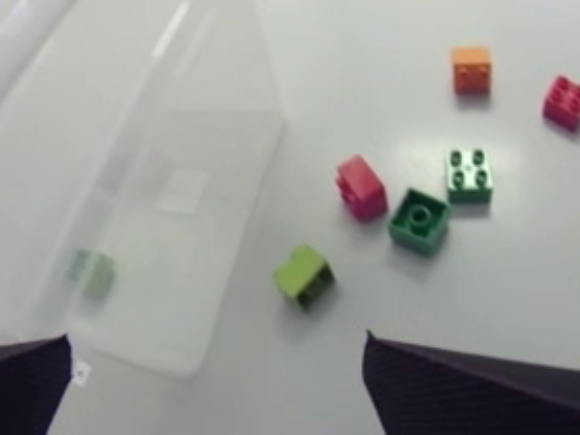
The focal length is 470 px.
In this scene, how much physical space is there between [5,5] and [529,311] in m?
0.74

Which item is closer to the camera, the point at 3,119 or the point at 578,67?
the point at 3,119

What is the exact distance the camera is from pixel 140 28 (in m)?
0.36

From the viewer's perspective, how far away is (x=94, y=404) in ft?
1.02

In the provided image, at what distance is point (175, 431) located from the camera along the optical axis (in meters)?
0.29

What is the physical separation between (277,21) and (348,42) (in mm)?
90

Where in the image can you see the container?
(192, 75)

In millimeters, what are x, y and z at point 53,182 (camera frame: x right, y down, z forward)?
(-184, -29, 334)

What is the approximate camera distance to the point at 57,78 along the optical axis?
12.89 inches

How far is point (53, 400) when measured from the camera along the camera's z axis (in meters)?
0.09

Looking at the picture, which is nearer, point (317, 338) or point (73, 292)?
point (73, 292)

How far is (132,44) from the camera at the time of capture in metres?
0.38

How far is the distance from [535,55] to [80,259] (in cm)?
38.9

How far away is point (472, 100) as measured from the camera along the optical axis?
0.35m

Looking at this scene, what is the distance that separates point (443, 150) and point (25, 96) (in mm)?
316

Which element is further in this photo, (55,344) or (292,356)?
(292,356)

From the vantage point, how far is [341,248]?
1.059ft

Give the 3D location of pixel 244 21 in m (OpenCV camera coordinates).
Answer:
(-0.026, -0.125, 0.283)
